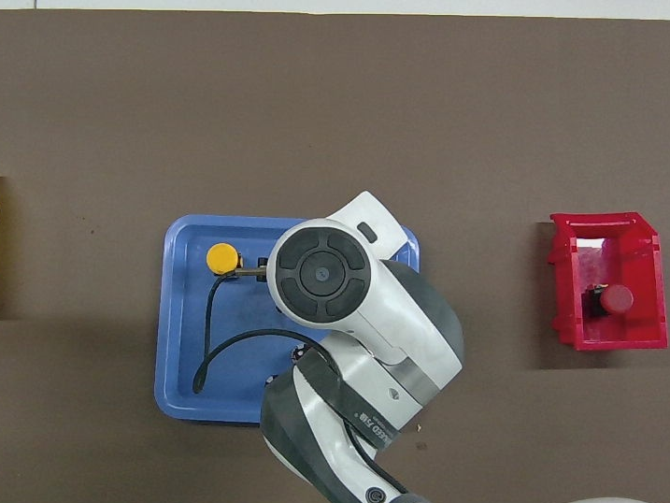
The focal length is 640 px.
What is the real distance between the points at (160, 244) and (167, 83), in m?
0.23
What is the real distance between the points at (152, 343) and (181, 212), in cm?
18.1
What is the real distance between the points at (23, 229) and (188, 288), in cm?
23.5
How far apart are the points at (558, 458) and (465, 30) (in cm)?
59.3
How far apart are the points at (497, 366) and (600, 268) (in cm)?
19.0
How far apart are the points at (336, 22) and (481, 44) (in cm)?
20.4
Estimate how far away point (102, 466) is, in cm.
83.3
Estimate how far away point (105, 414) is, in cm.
84.2
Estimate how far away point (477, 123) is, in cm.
88.3
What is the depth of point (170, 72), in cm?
89.2
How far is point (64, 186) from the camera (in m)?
0.88
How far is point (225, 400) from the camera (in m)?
0.84
